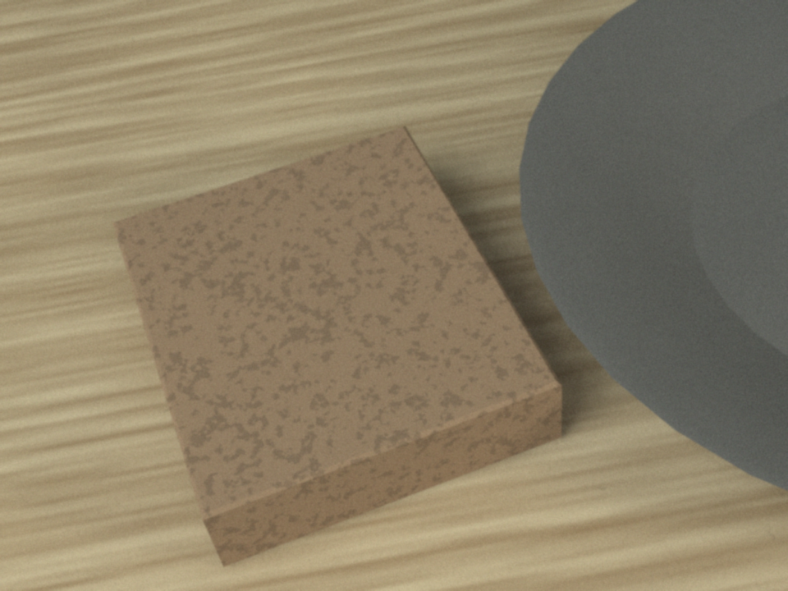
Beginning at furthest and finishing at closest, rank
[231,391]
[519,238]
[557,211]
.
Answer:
[519,238] → [557,211] → [231,391]

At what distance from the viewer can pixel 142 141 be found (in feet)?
1.085

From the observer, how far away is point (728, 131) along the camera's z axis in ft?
0.991

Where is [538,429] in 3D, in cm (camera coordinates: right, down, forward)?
(3.0, 2.8, 24.5)

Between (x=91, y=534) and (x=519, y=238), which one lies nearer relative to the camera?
(x=91, y=534)

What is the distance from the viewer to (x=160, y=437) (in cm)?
26.2

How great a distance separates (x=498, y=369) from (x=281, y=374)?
45 millimetres

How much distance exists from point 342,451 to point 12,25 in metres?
0.218

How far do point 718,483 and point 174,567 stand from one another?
113mm

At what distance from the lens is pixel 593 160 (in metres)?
0.285

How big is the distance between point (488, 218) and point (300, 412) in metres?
0.085

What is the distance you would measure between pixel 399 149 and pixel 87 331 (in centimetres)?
8.8

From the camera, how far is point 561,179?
278mm

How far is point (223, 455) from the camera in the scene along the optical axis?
23.2cm

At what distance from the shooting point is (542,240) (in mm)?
262

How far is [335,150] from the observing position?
0.289 m

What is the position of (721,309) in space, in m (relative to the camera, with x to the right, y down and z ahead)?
(0.074, 0.003, 0.263)

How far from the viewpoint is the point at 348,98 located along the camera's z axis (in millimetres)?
333

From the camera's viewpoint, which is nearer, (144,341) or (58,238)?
(144,341)

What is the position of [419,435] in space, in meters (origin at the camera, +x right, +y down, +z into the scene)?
(0.005, 0.028, 0.231)

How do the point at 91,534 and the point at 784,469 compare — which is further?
the point at 91,534

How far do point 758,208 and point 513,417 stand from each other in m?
0.091

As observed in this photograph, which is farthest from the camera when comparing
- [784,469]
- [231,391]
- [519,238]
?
[519,238]
